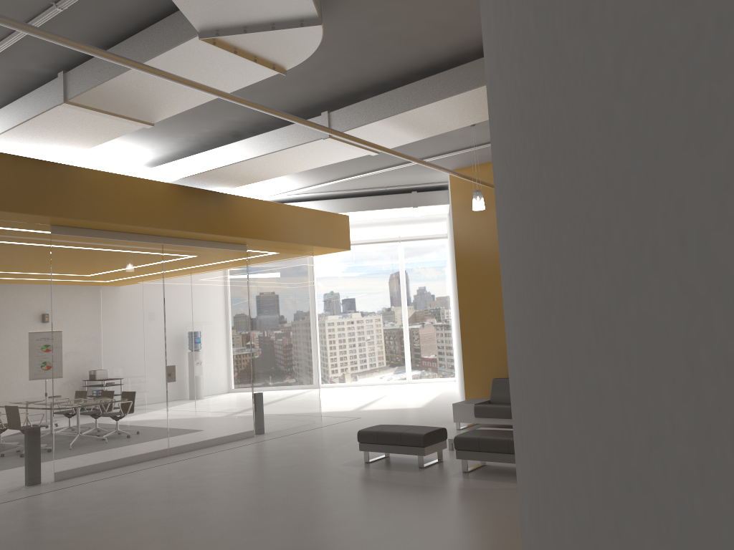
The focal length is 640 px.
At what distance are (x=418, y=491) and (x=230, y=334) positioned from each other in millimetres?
5095

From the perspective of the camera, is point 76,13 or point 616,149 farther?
point 76,13

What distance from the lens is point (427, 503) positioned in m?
6.03

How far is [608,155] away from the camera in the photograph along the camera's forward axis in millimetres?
1209

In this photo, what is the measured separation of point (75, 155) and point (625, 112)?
382 inches

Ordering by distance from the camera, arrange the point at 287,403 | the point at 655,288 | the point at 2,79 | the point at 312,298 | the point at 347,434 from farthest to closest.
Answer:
the point at 312,298
the point at 287,403
the point at 347,434
the point at 2,79
the point at 655,288

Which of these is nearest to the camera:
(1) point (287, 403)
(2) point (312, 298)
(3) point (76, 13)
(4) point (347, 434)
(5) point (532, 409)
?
(5) point (532, 409)

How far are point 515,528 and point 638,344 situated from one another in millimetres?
4514

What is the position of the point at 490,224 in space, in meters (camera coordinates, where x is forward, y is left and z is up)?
(11.11, -2.16, 0.88)

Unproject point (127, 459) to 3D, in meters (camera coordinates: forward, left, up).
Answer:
(8.84, 3.33, -2.57)

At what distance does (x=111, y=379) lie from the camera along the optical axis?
878 centimetres

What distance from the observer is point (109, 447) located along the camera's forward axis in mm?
8658

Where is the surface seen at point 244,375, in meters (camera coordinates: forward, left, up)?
(10.73, 2.06, -1.70)

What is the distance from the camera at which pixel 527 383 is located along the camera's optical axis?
264 cm

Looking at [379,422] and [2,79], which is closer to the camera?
[2,79]

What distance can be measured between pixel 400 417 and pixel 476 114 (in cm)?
659

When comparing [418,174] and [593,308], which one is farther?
[418,174]

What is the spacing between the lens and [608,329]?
1296mm

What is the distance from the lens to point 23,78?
6.65 meters

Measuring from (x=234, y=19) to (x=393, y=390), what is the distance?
45.2 ft

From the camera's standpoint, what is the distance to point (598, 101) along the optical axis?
1253 mm

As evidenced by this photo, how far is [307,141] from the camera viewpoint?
7.85m

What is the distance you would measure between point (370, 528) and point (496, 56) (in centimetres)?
402
